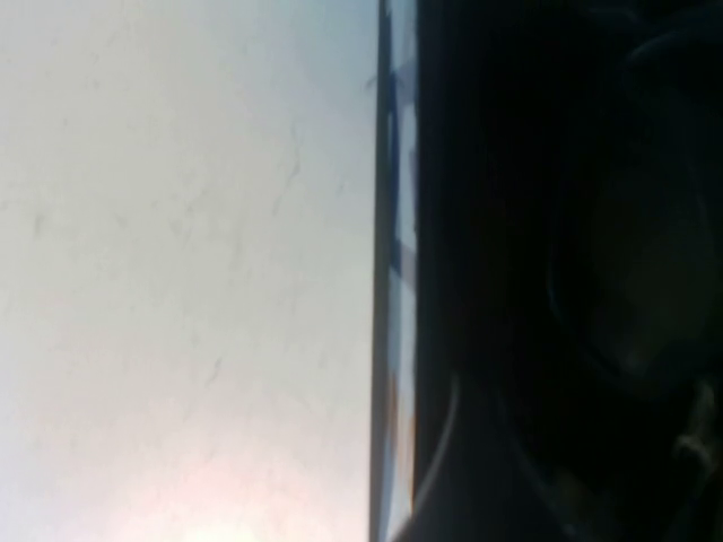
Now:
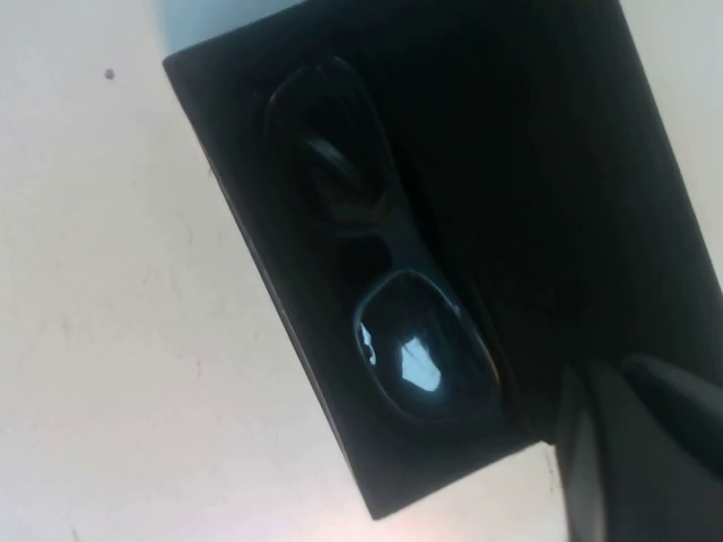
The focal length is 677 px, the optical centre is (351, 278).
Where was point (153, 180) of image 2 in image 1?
[276, 25]
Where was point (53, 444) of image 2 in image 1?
out of view
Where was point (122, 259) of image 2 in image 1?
[171, 131]
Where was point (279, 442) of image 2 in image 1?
[283, 513]
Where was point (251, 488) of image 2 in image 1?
out of view
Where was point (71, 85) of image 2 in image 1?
out of view
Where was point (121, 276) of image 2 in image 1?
[157, 157]
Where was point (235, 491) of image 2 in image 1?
out of view
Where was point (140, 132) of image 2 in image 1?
out of view
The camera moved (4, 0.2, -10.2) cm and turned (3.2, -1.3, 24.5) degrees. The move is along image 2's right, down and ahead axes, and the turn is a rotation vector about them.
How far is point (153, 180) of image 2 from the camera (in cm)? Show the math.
In image 1: (276, 25)
Lens distortion: small
Corrected for the turn = (276, 25) rotated by (-3.2, 1.3, -24.5) degrees = (204, 116)
Disparity in y = 116 - 180 = -64 px
Pixels from centre = 116 - 278 = -162 px
Depth = (focal length * move down - pixels from centre * move ahead) / disparity = (677 * 0.2 - (-162) * (-10.2)) / (-64) = (135.4 - 1652.4) / (-64) = -1517 / (-64) = 23.7 cm
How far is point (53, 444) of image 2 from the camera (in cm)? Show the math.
In image 1: out of view, so can't triangulate
Depth: about 24.5 cm
